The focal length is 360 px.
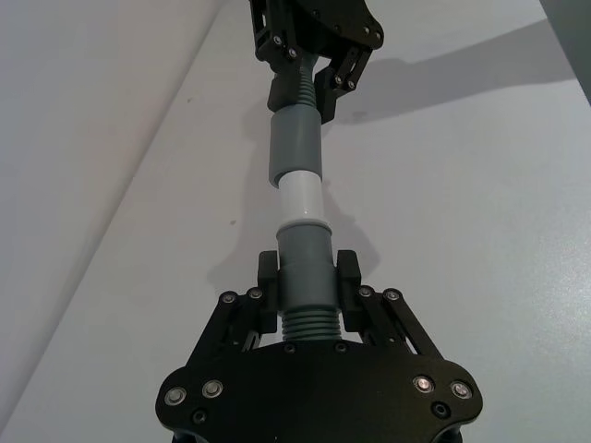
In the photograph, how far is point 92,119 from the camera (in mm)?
376

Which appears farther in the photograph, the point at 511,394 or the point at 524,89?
the point at 524,89

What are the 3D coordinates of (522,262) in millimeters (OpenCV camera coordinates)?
(156, 27, 248)

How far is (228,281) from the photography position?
29.3 centimetres

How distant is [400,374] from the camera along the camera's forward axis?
0.350 feet

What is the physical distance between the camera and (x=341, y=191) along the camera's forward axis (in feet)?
1.056

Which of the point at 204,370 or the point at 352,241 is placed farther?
the point at 352,241

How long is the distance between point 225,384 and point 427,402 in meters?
0.056

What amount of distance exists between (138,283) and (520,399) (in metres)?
0.290

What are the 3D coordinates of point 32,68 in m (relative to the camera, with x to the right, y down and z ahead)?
(-0.230, -0.136, 0.316)

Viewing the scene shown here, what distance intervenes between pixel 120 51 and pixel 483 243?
42.6 centimetres

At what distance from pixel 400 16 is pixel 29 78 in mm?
416

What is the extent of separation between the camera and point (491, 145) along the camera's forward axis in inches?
12.18

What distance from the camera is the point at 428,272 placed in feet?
0.855

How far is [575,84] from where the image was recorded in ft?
1.058

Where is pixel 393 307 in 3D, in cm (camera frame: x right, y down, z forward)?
(3.9, 3.3, 14.3)

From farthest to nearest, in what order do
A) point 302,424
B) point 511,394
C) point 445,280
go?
point 445,280 > point 511,394 > point 302,424

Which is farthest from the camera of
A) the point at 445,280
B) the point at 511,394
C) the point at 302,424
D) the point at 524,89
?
the point at 524,89

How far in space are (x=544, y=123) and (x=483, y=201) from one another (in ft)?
0.325

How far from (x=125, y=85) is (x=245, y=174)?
0.194 metres

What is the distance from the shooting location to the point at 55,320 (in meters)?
0.325

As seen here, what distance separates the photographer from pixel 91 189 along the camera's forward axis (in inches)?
14.64
